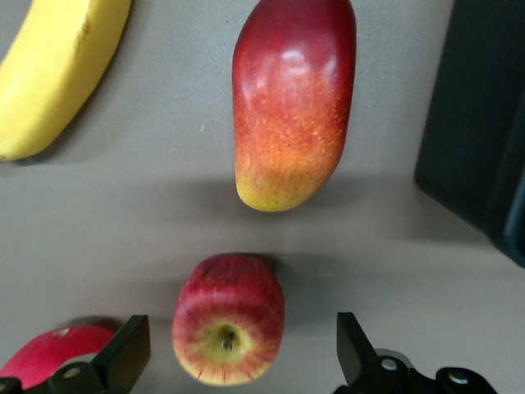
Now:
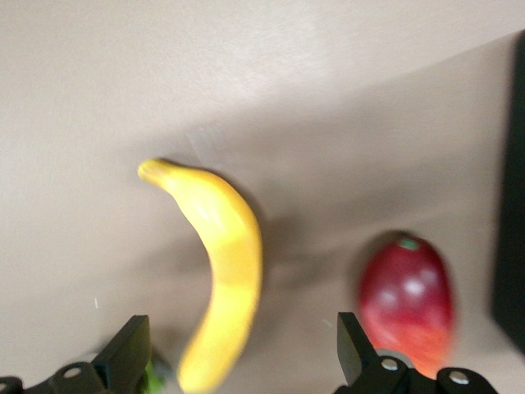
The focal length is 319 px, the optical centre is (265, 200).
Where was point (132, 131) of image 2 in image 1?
out of view
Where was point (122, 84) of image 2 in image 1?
out of view
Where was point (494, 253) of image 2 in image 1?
[426, 81]
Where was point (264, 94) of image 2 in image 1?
out of view
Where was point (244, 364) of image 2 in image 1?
[86, 164]
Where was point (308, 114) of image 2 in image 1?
out of view
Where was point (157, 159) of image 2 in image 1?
out of view
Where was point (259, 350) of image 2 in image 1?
[109, 147]
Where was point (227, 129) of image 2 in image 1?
out of view
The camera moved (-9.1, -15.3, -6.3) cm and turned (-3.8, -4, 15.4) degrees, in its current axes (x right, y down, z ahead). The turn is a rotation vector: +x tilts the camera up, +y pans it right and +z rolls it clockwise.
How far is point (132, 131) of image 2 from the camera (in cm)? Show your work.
Same point in image 1: out of view, so can't triangulate
Estimated depth ≈ 22.0 cm
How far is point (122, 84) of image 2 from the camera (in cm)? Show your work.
Same point in image 1: out of view, so can't triangulate
Estimated depth ≈ 21.0 cm
